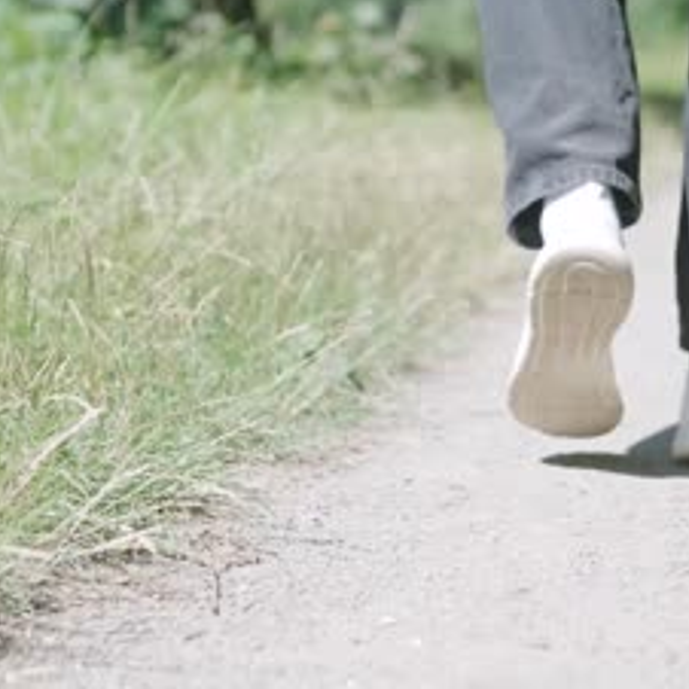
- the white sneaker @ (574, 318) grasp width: 0.09 m.
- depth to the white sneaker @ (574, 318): 2.52 m.
